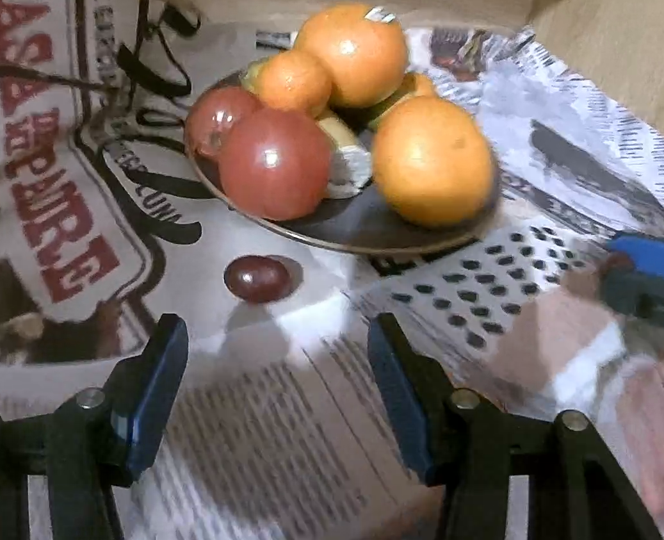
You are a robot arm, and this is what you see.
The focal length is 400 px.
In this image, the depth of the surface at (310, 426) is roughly 13 centimetres.
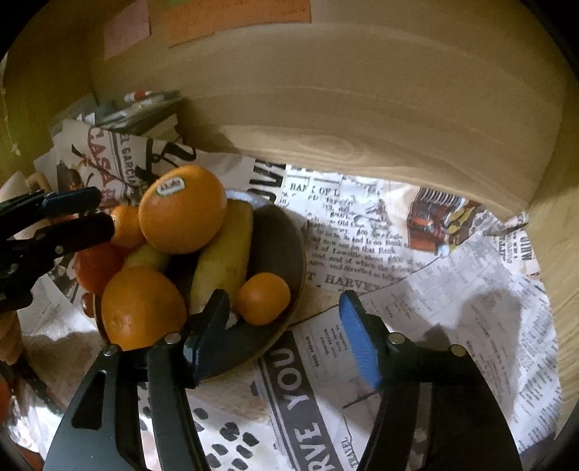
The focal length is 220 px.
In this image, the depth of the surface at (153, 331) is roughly 10 centimetres.
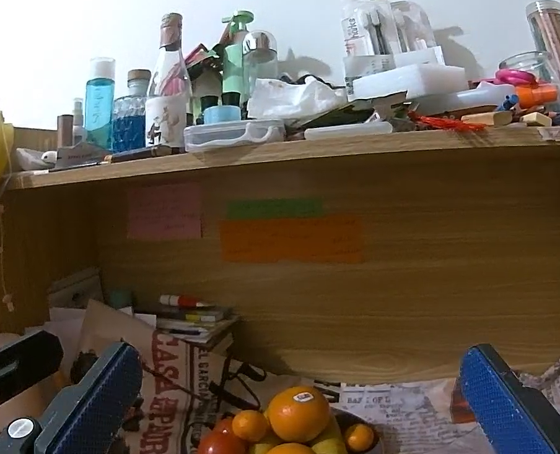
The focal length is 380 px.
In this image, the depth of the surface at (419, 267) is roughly 48 centimetres.
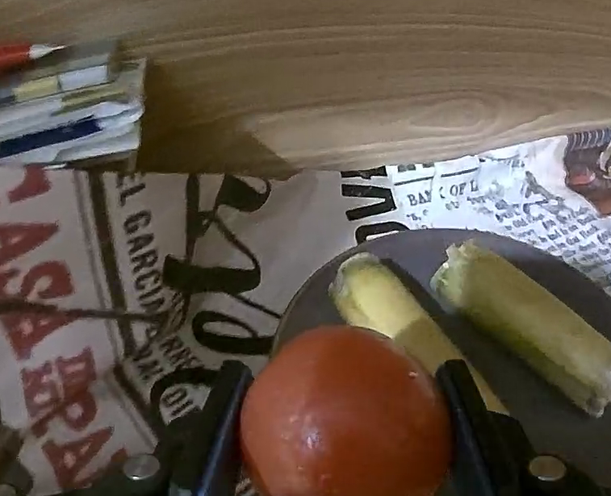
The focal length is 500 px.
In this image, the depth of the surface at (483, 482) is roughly 7 centimetres.
